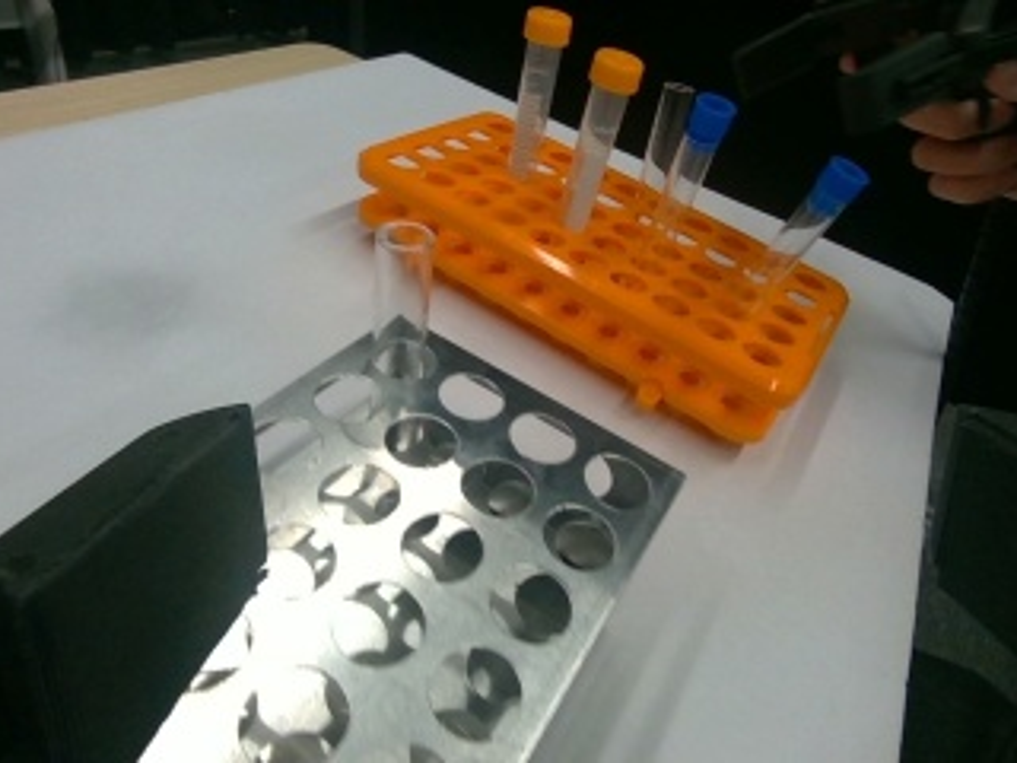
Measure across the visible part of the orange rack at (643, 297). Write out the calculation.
Real size ~ 24.1 cm
Opposite edges: (362, 153), (811, 378)
Apparent size = sqrt((811 - 362)**2 + (378 - 153)**2) = 502 px
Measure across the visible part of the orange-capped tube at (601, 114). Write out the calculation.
Real size ~ 7.9 cm
Opposite edges: (565, 224), (622, 52)
Apparent size = sqrt((622 - 565)**2 + (224 - 52)**2) = 181 px
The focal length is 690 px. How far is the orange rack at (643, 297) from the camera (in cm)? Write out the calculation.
Depth = focal length * real size / apparent size = 690 * 24.1 / 502 = 33.1 cm
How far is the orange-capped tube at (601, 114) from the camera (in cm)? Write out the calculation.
Depth = focal length * real size / apparent size = 690 * 7.9 / 181 = 30.1 cm
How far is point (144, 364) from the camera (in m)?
0.274
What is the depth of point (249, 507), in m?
0.080
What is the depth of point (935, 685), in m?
0.369
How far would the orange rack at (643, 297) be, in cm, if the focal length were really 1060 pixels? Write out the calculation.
Depth = focal length * real size / apparent size = 1060 * 24.1 / 502 = 50.9 cm
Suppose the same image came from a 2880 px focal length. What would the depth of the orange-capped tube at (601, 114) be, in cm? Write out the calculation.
Depth = focal length * real size / apparent size = 2880 * 7.9 / 181 = 125.7 cm
